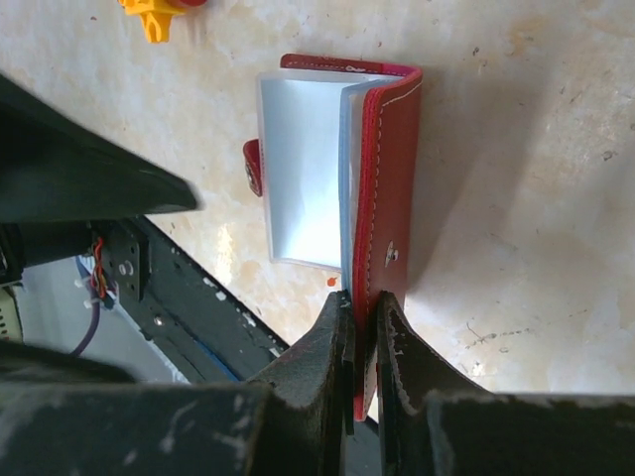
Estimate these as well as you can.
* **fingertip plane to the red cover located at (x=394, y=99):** 3 cm
